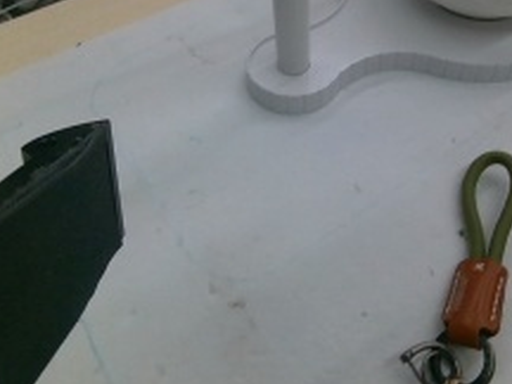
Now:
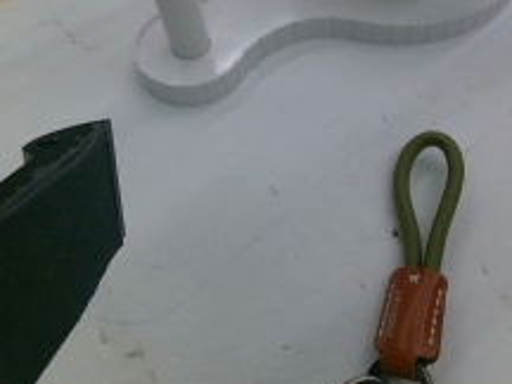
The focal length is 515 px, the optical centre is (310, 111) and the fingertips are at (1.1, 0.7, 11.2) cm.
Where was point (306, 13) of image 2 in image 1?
[392, 47]
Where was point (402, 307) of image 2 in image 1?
[469, 288]
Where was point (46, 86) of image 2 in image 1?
[169, 88]
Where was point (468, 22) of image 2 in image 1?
out of view
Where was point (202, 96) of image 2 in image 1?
[301, 106]
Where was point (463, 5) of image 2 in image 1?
out of view
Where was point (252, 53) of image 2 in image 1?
[344, 75]
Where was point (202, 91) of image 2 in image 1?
[302, 102]
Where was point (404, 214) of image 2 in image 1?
[470, 217]
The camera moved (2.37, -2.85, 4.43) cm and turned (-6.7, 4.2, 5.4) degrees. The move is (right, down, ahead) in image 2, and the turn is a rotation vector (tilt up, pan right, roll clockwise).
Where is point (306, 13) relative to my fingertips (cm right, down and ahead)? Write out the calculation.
Match in image 1: (392, 47)
Lens distortion: small
Corrected for the turn = (392, 47) rotated by (6.7, -4.2, -5.4) degrees = (346, -20)
Shift in x = 346 - 306 = 40 px
Pixels from centre = 346 - 310 = 36 px
Depth = (focal length * move right - pixels from centre * move ahead) / shift = (515 * 2.37 - 36 * 4.43) / 40 = (1220.55 - 159.48) / 40 = 1061.07 / 40 = 26.5 cm
Right of the camera = (x - centre x) * depth / focal length = (306 - 310) * 26.5 / 515 = -0.2 cm
Down from the camera = (y - centre y) * depth / focal length = (13 - 111) * 26.5 / 515 = -5.0 cm
Offset = (right, down, depth) - fingertips = (-0.2, -5.0, 26.5) - (1.1, 0.7, 11.2) = (-1.3, -5.7, 15.3) cm
If I closed now, would that point be between the fingertips? no
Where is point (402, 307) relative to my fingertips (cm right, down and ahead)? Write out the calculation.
Match in image 1: (469, 288)
Lens distortion: small
Corrected for the turn = (469, 288) rotated by (6.7, -4.2, -5.4) degrees = (437, 207)
Shift in y = 207 - 307 = -100 px
Pixels from centre = 207 - 111 = 96 px
Depth = (focal length * move down - pixels from centre * move ahead) / shift = (515 * (-2.85) - 96 * 4.43) / (-100) = (-1467.75 - 425.28) / (-100) = -1893.03 / (-100) = 18.9 cm
Right of the camera = (x - centre x) * depth / focal length = (402 - 310) * 18.9 / 515 = 3.4 cm
Down from the camera = (y - centre y) * depth / focal length = (307 - 111) * 18.9 / 515 = 7.2 cm
Offset = (right, down, depth) - fingertips = (3.4, 7.2, 18.9) - (1.1, 0.7, 11.2) = (2.3, 6.5, 7.7) cm
If I closed now, would that point be between the fingertips? no
